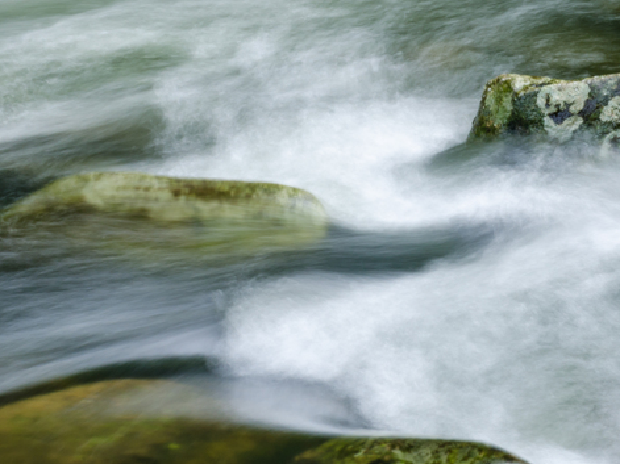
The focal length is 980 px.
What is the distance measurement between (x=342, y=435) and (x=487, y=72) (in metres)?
3.16

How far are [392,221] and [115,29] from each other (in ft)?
9.96

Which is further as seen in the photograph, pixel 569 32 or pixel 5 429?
pixel 569 32

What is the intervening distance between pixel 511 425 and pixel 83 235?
189 centimetres

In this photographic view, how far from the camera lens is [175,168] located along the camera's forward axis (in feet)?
15.4

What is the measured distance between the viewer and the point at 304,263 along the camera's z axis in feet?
12.3

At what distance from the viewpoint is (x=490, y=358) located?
3.14 meters

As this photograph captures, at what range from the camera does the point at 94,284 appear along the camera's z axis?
12.2ft

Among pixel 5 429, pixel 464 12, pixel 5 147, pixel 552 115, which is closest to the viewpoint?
pixel 5 429

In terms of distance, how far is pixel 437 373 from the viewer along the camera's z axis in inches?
122

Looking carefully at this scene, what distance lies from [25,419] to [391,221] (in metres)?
1.80

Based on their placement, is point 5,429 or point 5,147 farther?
point 5,147

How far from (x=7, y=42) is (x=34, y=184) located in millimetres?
2135

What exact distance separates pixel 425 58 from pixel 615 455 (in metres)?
3.40

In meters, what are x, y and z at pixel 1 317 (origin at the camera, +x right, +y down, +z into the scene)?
(-1.08, 0.30, 3.62)

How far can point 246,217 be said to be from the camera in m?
3.88

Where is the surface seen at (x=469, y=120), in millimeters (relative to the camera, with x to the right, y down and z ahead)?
(797, -560, 4850)

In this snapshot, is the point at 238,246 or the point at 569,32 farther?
the point at 569,32

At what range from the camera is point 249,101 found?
5346mm

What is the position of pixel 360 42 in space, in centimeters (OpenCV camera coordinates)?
(30, -115, 591)

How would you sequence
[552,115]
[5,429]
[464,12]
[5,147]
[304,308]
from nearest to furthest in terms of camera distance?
[5,429]
[304,308]
[552,115]
[5,147]
[464,12]

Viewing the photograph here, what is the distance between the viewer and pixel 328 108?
17.1ft

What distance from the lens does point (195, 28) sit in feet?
20.9
